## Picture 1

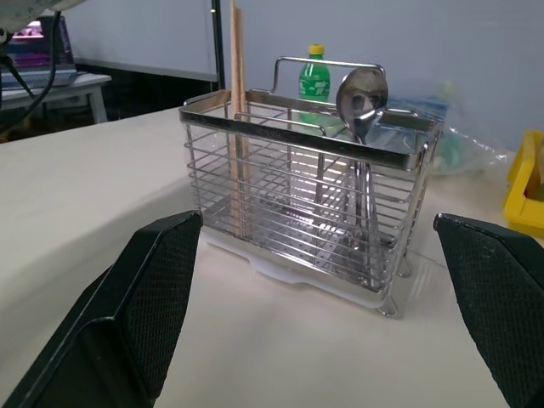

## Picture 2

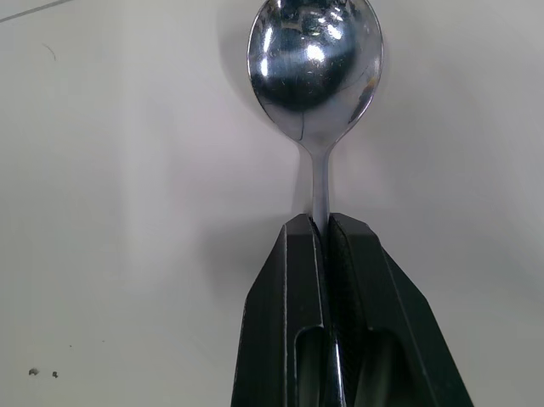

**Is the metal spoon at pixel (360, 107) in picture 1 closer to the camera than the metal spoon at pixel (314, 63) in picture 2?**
no

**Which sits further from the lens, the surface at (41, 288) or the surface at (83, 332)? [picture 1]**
surface at (41, 288)

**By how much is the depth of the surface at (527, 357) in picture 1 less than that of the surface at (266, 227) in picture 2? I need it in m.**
0.042

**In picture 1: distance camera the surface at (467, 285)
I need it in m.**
0.084

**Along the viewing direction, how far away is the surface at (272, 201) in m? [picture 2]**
0.108

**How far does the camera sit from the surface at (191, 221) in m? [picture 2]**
0.109

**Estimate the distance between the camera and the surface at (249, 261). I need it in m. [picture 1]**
0.337

